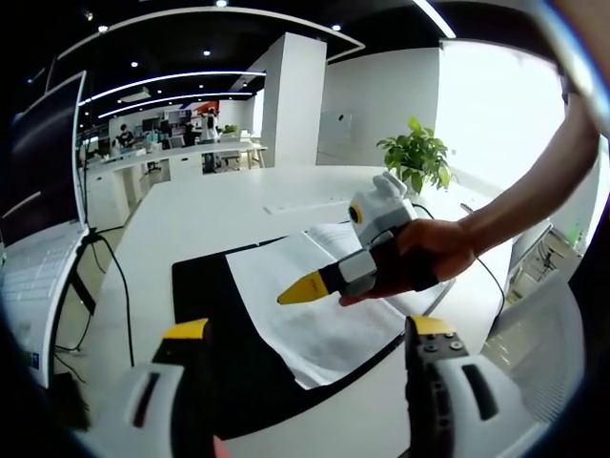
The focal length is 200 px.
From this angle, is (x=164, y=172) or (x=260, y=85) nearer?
(x=164, y=172)

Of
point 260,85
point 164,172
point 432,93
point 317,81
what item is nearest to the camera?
point 432,93

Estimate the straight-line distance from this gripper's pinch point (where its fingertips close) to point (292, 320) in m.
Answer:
0.153

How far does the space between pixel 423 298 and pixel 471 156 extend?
240.7 cm

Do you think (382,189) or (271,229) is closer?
(382,189)

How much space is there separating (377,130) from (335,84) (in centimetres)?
141.2

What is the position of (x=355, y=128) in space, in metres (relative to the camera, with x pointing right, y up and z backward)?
(0.774, 1.654, -2.971)

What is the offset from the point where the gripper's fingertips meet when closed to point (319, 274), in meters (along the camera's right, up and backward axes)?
(0.008, 0.012, -0.085)

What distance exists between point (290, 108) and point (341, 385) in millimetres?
3009

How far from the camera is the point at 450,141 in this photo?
1.843 metres

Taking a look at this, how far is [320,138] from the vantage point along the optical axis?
139.67 inches

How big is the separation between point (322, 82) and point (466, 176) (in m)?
2.419

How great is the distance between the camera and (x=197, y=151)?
1985 mm

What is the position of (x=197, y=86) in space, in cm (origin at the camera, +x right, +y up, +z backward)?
(-364.4, 468.9, -463.9)

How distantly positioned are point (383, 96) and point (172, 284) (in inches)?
127.68

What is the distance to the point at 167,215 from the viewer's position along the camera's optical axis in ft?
1.660

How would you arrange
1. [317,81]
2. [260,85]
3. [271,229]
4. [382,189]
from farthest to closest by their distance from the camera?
[260,85] → [317,81] → [271,229] → [382,189]

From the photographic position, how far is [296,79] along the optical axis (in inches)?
90.63

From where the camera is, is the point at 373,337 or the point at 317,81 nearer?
the point at 373,337

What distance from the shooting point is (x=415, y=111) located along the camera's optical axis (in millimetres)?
2077

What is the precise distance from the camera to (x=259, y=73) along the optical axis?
4030mm

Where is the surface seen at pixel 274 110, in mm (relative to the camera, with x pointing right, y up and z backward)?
(-493, 1707, -2518)

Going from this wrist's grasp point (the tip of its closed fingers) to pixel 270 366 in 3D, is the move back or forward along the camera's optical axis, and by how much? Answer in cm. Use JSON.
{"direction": "forward", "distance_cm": 7.2}

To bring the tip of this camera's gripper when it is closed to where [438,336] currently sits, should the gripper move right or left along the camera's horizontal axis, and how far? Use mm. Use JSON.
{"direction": "right", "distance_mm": 59}

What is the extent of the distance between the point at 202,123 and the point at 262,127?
1.881m

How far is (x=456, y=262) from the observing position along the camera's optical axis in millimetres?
179

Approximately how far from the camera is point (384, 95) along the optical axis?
2361mm
